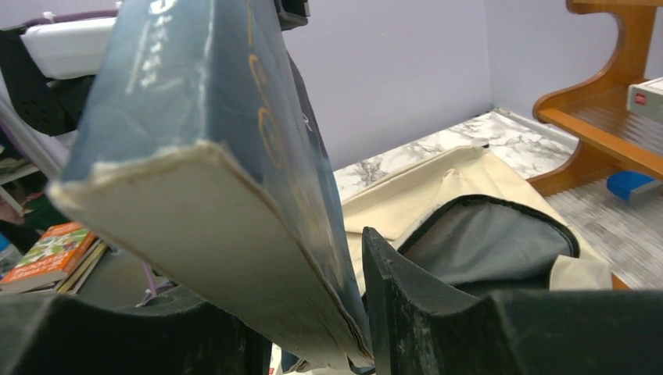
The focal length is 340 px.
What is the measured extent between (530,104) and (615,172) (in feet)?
0.914

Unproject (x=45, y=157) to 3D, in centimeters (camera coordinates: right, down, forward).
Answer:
(-53.8, -6.1, 62.7)

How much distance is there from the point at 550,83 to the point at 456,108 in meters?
0.249

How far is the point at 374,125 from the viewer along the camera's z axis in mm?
871

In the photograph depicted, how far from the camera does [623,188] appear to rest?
471 mm

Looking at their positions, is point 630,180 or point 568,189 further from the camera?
point 568,189

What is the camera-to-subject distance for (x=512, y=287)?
401 millimetres

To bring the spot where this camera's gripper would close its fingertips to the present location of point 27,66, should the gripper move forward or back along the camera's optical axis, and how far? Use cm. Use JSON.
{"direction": "forward", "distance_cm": 7.6}

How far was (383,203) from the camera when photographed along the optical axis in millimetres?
582

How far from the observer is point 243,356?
80 mm

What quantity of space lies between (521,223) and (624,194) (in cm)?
18.0

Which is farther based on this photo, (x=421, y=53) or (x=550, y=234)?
(x=421, y=53)

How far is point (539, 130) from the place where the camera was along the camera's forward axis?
28.28 inches

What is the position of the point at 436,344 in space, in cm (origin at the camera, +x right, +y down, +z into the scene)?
(1.4, 2.1, 4.6)

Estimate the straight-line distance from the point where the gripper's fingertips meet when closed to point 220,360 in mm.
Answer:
86

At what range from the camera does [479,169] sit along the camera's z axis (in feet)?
1.812

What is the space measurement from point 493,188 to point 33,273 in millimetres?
939

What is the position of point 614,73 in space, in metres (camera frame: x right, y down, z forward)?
(0.381, -0.158, 0.454)

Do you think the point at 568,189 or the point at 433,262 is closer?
the point at 433,262

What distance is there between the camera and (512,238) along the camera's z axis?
0.418m

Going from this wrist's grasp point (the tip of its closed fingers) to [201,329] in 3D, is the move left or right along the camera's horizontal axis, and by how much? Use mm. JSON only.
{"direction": "left", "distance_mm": 17}

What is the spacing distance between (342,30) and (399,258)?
74.7cm

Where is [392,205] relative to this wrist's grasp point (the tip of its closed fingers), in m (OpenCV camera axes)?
(0.104, 0.008, 0.421)

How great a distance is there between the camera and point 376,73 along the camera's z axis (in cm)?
81.0

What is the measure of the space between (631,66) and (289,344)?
1.910ft

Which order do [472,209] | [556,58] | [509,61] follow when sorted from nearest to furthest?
[472,209] → [556,58] → [509,61]

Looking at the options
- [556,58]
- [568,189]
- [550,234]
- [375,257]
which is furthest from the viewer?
[556,58]
